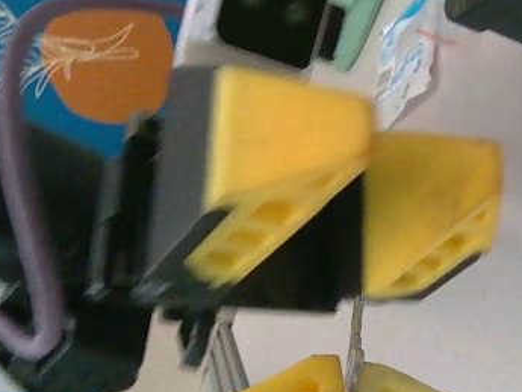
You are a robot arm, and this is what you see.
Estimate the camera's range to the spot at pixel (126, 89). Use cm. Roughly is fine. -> 77 centimetres
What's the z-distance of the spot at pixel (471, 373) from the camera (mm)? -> 279 millimetres
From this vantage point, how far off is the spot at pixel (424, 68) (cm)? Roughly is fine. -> 40 centimetres
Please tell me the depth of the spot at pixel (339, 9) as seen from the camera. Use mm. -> 224 millimetres
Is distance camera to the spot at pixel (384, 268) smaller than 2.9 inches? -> No
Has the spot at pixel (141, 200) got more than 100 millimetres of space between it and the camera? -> Yes
